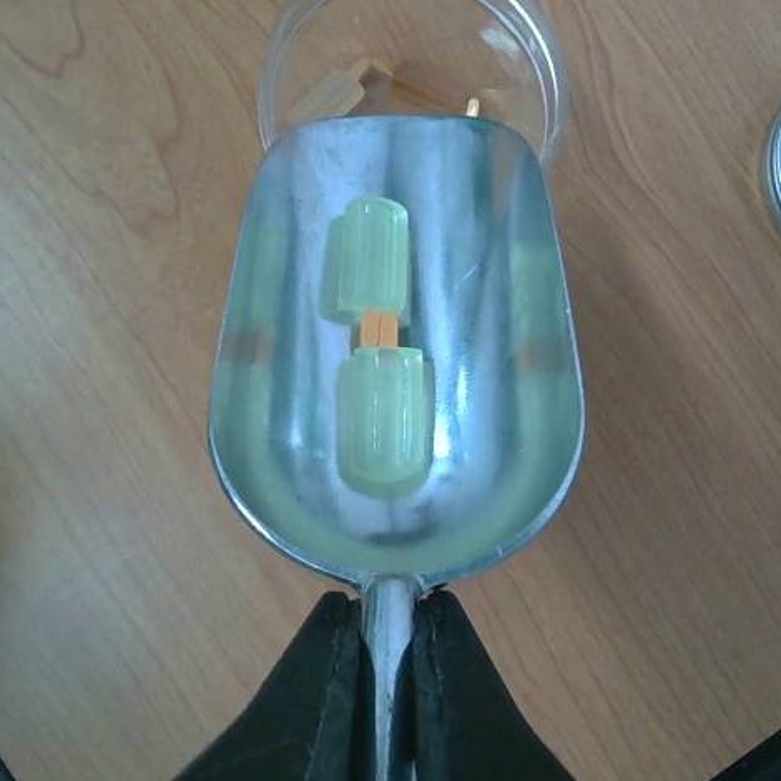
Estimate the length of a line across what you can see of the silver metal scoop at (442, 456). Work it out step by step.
Real size ≈ 5.4 cm
Edge pixels: (213, 456), (579, 456)
Apparent size = 579 - 213 = 366 px
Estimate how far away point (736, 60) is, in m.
0.249
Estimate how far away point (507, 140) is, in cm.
13.1
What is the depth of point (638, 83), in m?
0.244
